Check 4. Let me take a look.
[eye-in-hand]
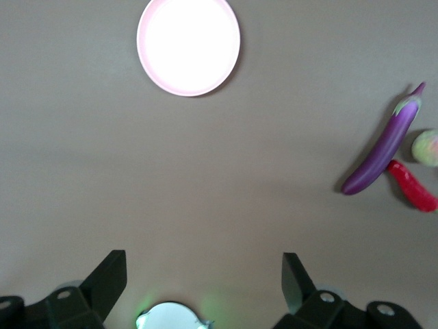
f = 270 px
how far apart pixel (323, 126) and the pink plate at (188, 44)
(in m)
0.317

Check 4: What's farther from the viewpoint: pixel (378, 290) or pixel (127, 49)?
pixel (378, 290)

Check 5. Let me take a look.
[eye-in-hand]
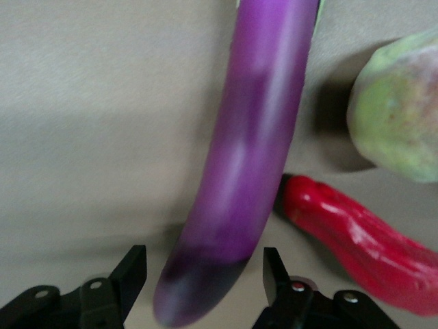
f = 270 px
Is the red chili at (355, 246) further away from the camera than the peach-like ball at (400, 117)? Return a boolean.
true

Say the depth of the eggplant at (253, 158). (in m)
0.118

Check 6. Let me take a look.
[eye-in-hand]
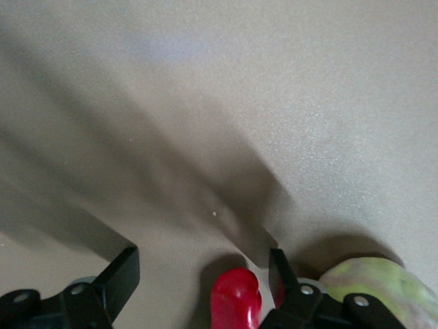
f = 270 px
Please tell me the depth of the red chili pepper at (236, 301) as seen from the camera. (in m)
0.136

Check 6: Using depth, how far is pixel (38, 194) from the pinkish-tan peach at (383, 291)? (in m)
0.171

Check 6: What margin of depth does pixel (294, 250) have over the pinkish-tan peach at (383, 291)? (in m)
0.026

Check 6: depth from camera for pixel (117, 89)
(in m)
0.110

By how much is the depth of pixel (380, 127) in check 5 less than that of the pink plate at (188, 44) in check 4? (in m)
0.405

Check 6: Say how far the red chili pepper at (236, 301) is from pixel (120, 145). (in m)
0.097

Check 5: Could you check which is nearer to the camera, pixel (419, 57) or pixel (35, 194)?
pixel (419, 57)

